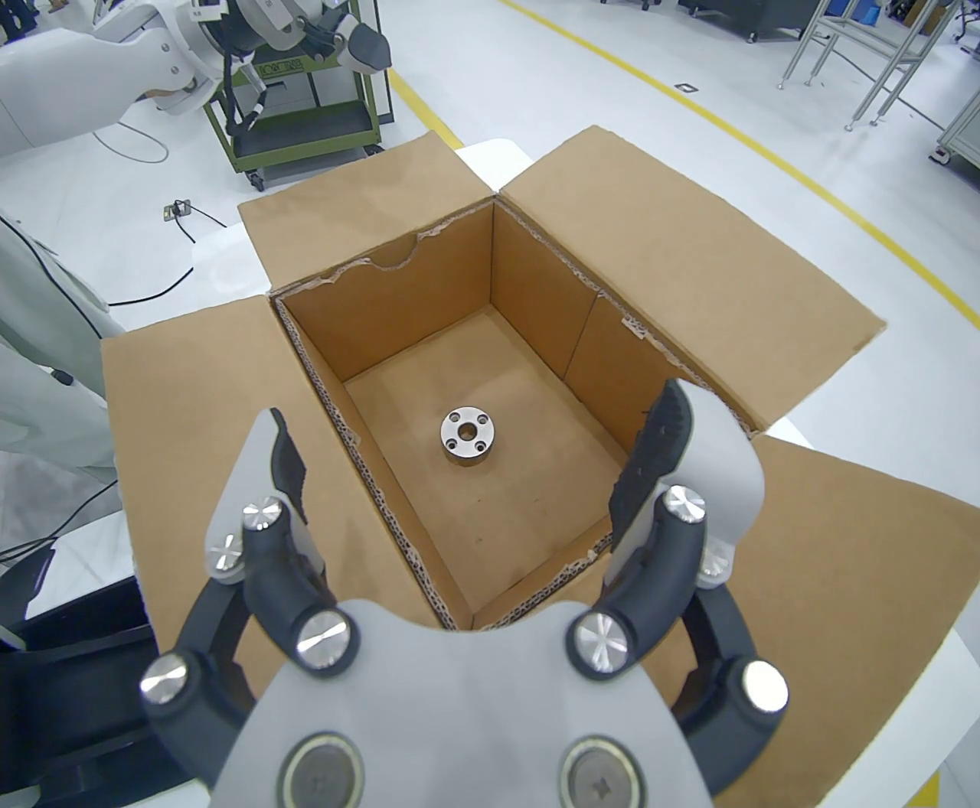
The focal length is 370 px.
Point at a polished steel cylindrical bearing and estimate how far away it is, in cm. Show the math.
Position in the image: (468, 428)
Edges: (467, 406), (467, 464)
Size in pixels = 464 - 406 = 58 px
Actual size: about 6.0 cm
Depth = focal length * actual size / size in pixels = 370 * 6.0 / 58 = 38.3 cm
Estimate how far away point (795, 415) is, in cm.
104.3
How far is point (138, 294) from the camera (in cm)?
129.3
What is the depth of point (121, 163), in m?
1.71
